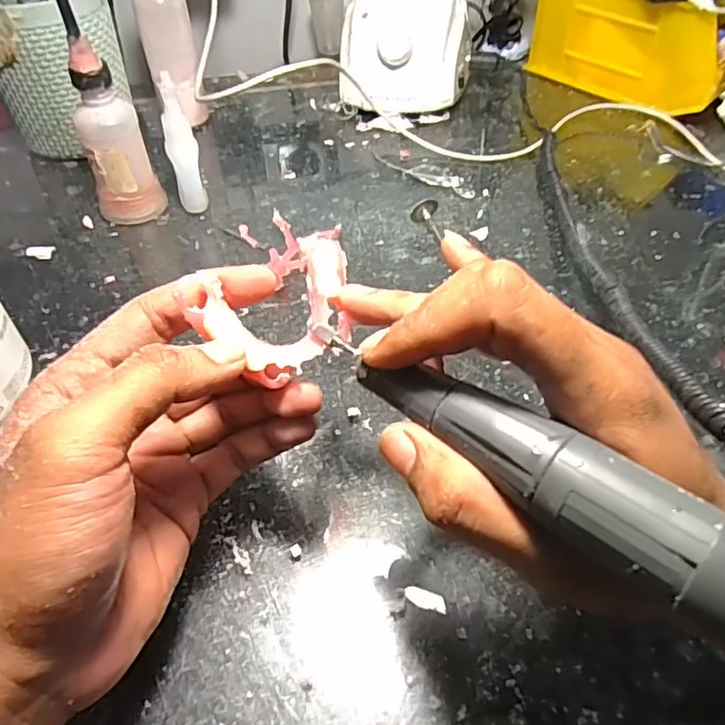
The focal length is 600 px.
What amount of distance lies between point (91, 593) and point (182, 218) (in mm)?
303

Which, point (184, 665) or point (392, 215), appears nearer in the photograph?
point (184, 665)

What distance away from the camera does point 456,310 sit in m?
0.162

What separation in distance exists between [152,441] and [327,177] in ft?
0.940

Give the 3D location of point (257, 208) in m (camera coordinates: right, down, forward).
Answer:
(-0.073, -0.108, 0.423)

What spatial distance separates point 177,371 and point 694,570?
14.9 centimetres

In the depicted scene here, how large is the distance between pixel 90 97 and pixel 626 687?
40.3 centimetres

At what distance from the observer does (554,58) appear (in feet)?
1.788

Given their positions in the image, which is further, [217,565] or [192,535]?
[217,565]

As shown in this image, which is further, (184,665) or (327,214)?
(327,214)

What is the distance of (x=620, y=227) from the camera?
408mm

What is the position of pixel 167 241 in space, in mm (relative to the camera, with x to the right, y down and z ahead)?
(-129, -80, 401)

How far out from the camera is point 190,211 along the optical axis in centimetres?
42.1

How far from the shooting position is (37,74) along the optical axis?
1.347 ft

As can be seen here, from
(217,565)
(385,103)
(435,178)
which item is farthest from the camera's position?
(385,103)

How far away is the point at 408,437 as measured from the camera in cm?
18.1

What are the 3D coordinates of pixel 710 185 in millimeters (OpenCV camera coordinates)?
(262, -133, 441)

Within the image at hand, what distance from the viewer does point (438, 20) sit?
1.582 ft

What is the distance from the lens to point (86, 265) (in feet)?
1.256

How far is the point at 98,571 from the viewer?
167 mm

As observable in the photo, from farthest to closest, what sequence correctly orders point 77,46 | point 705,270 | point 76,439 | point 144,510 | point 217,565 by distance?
point 705,270, point 77,46, point 217,565, point 144,510, point 76,439

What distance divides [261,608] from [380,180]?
1.039 feet

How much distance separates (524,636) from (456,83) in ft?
1.409
